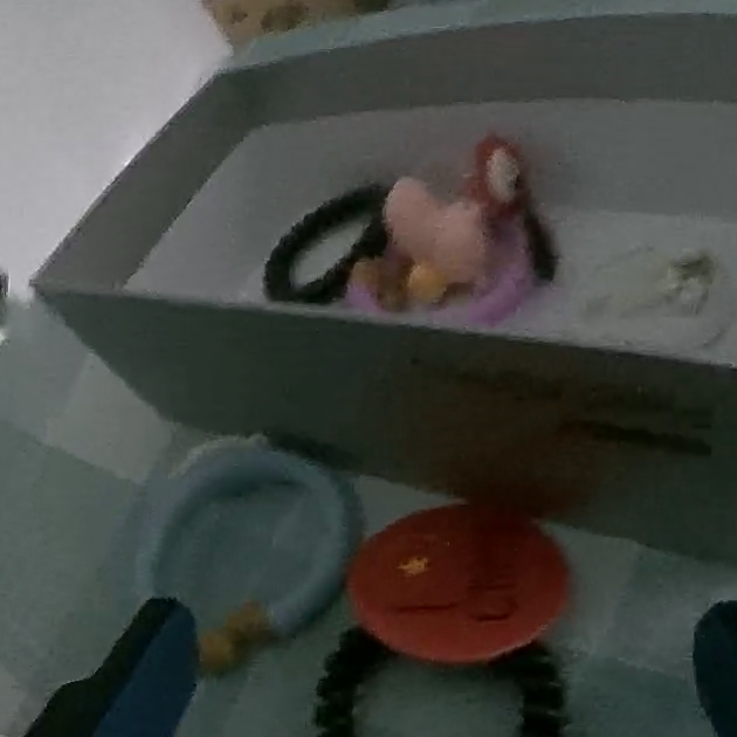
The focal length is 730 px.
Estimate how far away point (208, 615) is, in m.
0.165
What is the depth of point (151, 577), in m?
0.170
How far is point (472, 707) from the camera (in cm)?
13.2
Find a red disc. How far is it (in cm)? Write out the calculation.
Position in the image: (460, 583)
Edge pixels: (348, 584), (569, 584)
Apparent span = 569 − 348 = 221 px
Actual span ≈ 4.3 cm
Depth = focal length × actual span / apparent span = 730 × 4.3 / 221 = 14.2 cm
